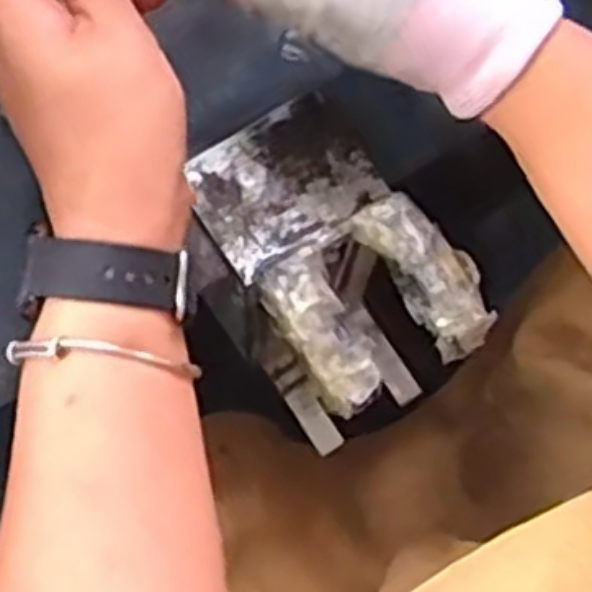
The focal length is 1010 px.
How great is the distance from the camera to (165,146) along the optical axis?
1.131 ft

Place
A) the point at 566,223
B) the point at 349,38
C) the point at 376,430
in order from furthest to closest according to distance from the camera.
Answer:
the point at 376,430, the point at 566,223, the point at 349,38

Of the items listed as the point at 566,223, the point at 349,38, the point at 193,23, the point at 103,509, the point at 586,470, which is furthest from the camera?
the point at 586,470

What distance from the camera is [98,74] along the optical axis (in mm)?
335

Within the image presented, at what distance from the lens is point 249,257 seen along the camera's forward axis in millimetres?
418

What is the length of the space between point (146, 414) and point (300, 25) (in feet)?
0.490

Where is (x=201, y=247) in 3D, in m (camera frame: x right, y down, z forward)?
(-0.040, -0.020, 0.423)

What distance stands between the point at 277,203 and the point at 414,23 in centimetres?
10.2

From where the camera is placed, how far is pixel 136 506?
33.5cm

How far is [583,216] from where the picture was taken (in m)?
0.398

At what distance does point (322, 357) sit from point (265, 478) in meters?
0.196

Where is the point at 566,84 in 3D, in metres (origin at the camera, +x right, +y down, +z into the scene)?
(0.100, -0.079, 0.380)

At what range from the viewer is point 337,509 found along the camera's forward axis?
59.4 centimetres

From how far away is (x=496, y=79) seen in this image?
0.369 meters

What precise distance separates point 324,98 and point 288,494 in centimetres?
23.7

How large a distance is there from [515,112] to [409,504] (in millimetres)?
309

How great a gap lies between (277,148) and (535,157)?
4.24 inches

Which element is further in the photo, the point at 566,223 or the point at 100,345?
the point at 566,223

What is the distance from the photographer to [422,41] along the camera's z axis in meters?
0.362

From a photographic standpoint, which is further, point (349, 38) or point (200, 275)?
point (200, 275)

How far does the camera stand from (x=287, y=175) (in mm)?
430

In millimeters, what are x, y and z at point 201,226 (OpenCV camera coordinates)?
(-39, -29, 422)

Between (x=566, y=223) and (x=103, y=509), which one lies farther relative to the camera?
(x=566, y=223)
